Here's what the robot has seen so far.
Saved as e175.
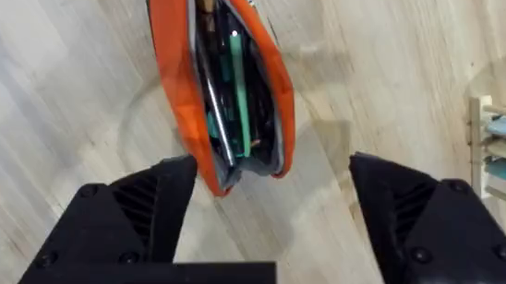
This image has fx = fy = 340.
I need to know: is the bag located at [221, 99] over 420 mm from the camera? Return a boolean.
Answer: false
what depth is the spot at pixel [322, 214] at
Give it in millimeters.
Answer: 394 mm
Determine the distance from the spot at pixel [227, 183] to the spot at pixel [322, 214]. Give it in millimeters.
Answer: 142 mm
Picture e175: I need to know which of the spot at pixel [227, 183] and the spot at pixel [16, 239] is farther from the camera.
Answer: the spot at pixel [16, 239]
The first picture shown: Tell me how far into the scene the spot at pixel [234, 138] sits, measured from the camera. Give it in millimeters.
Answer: 310 mm
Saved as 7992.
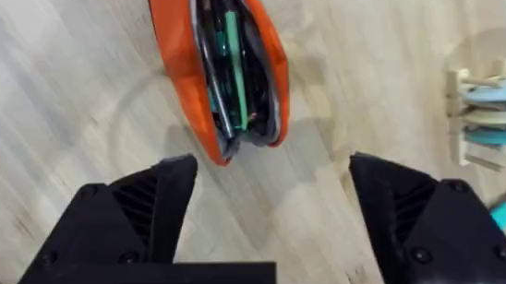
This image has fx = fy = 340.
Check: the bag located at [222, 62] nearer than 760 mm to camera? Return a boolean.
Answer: true
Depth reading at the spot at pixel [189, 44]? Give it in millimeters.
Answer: 272 mm
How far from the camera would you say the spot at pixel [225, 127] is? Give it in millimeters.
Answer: 330 mm
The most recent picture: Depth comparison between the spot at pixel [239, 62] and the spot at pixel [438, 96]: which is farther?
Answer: the spot at pixel [438, 96]
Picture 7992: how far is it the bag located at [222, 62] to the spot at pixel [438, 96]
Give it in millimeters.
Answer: 280 mm
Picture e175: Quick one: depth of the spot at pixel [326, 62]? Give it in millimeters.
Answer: 348 mm
